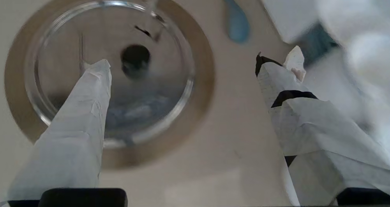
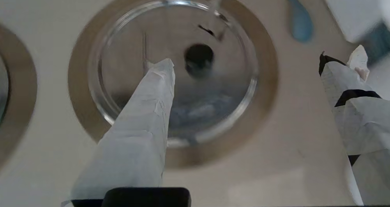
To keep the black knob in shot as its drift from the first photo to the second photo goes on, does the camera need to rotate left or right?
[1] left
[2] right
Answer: 2
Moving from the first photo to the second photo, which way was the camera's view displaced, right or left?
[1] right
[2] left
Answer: 2
